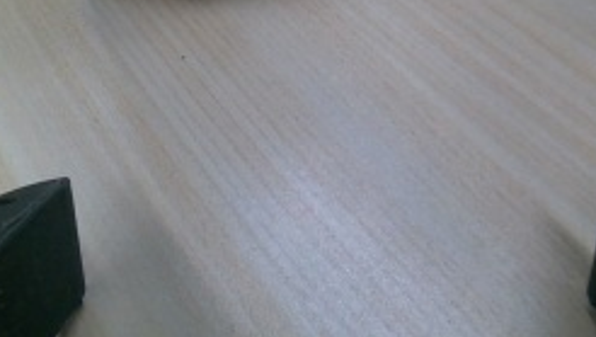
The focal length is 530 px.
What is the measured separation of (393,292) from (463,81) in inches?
2.76

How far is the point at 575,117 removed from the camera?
0.511ft

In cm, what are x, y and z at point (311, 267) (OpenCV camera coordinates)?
(0.3, 2.5, 13.4)

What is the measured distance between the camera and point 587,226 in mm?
138

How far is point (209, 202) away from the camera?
14.1cm

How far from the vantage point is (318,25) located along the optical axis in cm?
16.9

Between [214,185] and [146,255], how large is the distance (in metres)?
0.026

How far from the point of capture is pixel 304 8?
0.172 metres

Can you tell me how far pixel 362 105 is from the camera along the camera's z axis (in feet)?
0.511

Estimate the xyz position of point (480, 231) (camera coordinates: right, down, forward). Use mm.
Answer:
(48, 16, 139)

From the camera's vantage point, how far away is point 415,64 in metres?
0.163

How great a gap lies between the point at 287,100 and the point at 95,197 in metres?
0.060

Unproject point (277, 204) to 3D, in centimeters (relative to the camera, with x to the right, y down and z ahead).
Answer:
(-0.6, 1.0, 14.0)

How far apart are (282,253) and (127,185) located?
0.046 metres

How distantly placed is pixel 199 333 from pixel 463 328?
0.063 metres

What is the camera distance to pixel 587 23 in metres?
0.172

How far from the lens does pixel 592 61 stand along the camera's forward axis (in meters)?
0.165

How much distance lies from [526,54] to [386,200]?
67mm
